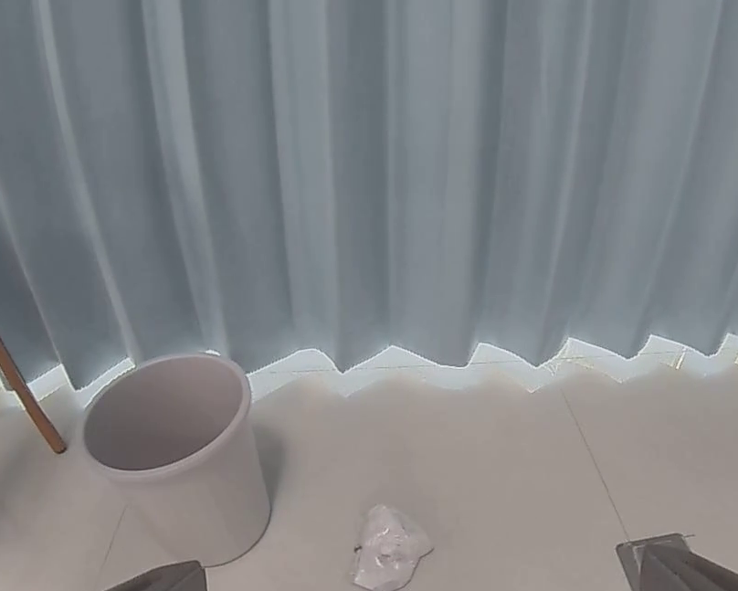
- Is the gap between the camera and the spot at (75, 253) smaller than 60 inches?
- yes
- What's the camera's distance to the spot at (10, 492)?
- It's 28 inches away.
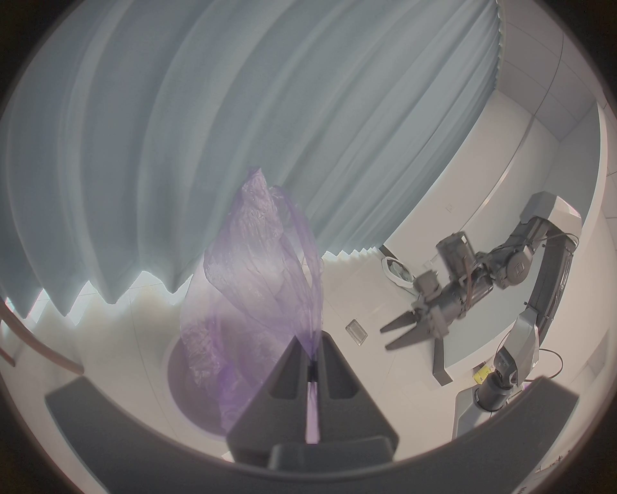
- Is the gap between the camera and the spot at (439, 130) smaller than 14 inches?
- no
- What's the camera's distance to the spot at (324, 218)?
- It's 29 inches away.
